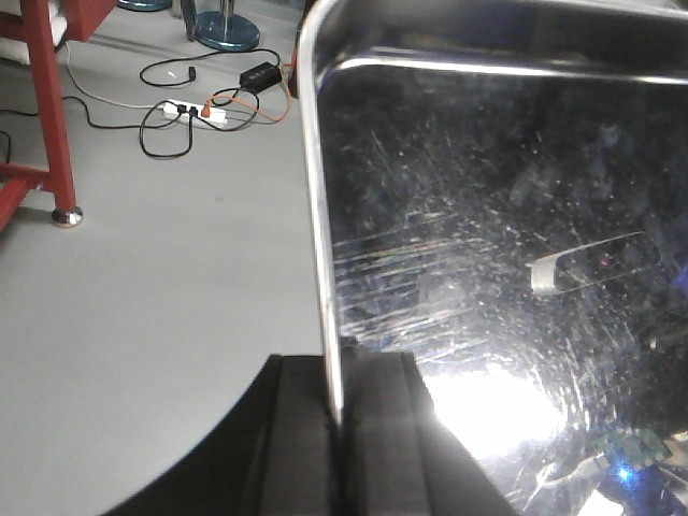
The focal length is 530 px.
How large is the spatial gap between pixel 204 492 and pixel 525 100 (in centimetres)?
18.5

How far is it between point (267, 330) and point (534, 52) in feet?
4.296

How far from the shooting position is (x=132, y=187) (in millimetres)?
1705

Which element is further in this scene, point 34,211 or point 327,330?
point 34,211

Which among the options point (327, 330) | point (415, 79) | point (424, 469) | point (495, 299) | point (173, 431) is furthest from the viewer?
point (173, 431)

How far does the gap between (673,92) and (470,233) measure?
0.148 m

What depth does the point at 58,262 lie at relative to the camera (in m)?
1.434

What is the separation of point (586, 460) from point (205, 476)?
0.148m

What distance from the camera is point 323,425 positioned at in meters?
0.092

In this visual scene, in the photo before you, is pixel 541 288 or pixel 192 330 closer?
pixel 541 288

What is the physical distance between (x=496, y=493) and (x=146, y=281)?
148.9 centimetres

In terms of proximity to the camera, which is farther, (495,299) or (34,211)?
(34,211)

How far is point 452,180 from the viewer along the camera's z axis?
0.568 feet

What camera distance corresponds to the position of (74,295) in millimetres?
1376

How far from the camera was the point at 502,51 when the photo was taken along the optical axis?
204 millimetres

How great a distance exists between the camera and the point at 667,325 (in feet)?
0.697

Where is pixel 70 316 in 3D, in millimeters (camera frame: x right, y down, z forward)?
(-638, 197, 1326)

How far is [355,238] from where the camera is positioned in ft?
0.534

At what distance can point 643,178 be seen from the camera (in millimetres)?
220

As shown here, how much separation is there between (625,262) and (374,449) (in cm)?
15.4

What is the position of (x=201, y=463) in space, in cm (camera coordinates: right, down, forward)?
(-1.8, 3.3, 7.8)

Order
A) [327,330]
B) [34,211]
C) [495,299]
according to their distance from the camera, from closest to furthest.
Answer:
[327,330] < [495,299] < [34,211]

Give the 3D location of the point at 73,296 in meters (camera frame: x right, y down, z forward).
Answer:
(-0.652, 0.152, 1.373)
